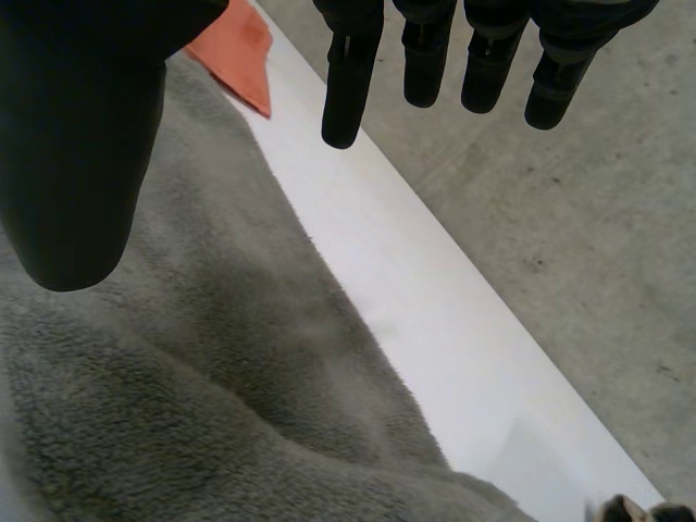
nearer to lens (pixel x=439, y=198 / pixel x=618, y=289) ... Pixel x=618, y=289
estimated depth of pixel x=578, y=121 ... 0.572 m
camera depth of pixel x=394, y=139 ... 0.728 m
